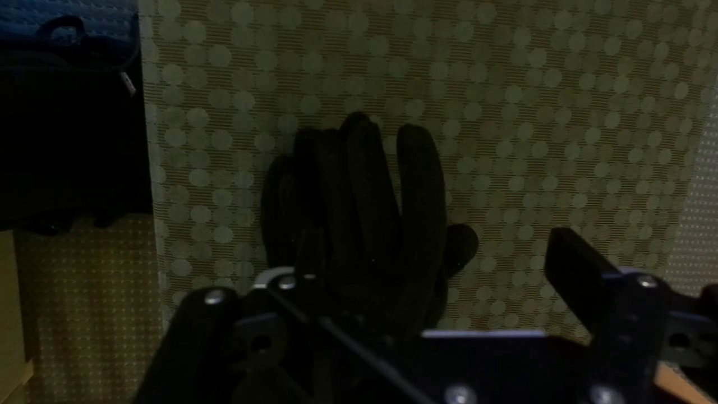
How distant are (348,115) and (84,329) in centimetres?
100.9

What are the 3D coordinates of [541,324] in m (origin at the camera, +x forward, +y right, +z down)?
(0.367, 0.160, 0.108)

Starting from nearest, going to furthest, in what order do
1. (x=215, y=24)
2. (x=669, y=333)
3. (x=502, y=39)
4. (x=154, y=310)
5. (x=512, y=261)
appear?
(x=669, y=333)
(x=215, y=24)
(x=502, y=39)
(x=512, y=261)
(x=154, y=310)

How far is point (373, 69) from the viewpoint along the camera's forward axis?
0.283 meters

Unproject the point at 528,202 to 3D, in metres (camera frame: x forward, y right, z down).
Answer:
(0.334, 0.135, 0.000)

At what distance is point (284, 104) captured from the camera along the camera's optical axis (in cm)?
28.0

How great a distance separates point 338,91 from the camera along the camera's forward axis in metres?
0.284

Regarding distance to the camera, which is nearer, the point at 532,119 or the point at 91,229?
the point at 532,119

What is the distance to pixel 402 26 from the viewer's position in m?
0.279

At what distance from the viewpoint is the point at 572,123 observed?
32.3 cm

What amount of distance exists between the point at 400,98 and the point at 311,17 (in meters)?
0.080

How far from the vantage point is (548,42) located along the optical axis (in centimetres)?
30.2

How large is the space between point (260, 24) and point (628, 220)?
33.8 cm

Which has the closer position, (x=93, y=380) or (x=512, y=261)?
(x=512, y=261)

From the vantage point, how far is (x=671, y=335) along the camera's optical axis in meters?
0.112

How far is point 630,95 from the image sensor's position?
327 millimetres

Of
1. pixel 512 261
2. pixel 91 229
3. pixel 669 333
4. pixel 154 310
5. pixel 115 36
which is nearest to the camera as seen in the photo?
pixel 669 333

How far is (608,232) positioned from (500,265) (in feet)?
0.338

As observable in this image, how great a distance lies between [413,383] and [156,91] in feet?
0.867

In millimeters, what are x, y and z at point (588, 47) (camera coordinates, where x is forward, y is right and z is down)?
(308, 170, -117)

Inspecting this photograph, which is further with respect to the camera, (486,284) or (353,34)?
(486,284)

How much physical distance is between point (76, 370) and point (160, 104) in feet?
3.375

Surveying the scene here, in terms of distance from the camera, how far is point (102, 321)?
97.6 cm
